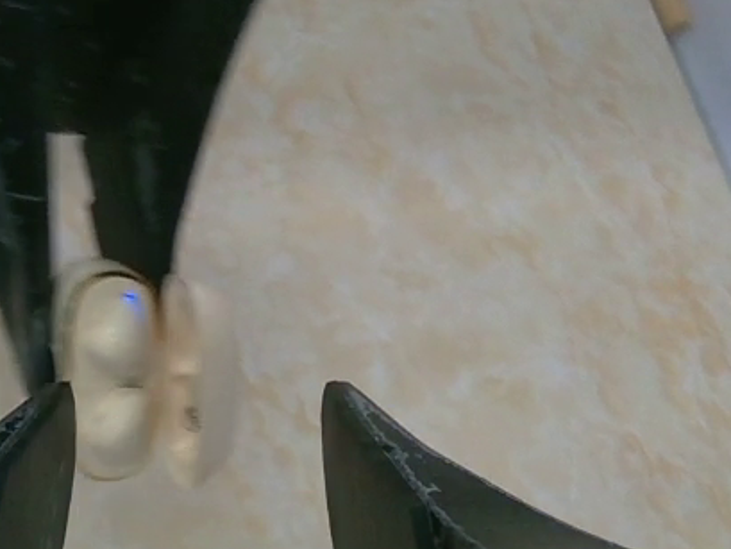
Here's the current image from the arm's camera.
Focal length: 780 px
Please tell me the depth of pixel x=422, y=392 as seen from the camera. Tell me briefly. 485 mm or so.
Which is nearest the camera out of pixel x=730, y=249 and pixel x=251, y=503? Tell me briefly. Pixel x=251, y=503 is nearer.
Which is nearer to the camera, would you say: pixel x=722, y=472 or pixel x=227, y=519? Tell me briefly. Pixel x=227, y=519 is closer.
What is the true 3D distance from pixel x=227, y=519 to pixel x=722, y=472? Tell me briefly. Straight line: 345 mm.
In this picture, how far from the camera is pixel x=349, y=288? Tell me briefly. I'd estimate 489 mm.
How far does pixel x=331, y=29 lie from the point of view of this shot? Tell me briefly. Its depth is about 561 mm.
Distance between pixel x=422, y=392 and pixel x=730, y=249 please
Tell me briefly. I'd say 300 mm.
